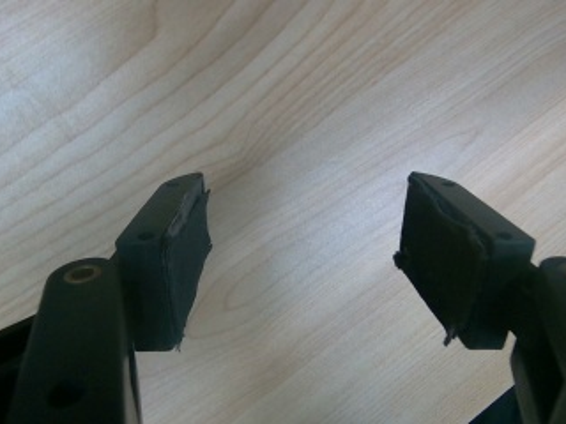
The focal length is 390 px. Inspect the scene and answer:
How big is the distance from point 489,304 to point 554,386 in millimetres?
19

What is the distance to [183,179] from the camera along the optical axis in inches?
4.41

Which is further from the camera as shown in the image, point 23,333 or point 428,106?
point 428,106

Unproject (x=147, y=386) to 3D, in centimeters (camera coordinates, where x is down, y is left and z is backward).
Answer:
(8.0, 6.2, -17.4)

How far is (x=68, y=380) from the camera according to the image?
0.052 m

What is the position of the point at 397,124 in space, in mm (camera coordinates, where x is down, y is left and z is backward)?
(-43, -56, -188)

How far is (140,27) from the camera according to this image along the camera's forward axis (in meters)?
0.166

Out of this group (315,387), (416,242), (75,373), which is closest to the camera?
(75,373)

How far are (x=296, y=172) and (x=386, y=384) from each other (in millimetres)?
117

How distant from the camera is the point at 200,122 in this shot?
0.173 metres

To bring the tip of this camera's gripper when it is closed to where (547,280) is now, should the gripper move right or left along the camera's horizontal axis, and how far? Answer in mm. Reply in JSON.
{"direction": "right", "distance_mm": 45}

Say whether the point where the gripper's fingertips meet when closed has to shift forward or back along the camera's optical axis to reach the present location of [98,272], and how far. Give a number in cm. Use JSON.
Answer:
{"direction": "back", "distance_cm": 3.4}

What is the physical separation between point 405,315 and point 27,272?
0.177 meters

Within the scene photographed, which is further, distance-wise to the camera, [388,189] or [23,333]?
[388,189]

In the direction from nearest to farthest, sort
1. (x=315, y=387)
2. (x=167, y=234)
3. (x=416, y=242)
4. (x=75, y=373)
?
(x=75, y=373), (x=167, y=234), (x=416, y=242), (x=315, y=387)

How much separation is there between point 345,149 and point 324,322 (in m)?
0.085

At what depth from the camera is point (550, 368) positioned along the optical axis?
65 millimetres

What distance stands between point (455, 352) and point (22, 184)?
222 millimetres

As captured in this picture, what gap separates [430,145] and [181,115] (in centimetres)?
12.1

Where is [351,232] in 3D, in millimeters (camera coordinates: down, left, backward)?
(10, -33, -187)

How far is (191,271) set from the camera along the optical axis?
0.096 metres

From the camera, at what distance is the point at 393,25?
0.608ft

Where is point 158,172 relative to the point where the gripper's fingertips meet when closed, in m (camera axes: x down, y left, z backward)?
(-0.013, 0.059, -0.063)

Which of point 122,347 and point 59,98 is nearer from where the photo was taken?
point 122,347

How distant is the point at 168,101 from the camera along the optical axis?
0.558 ft

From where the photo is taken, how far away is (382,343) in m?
0.193

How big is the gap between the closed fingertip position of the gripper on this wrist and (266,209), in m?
0.073
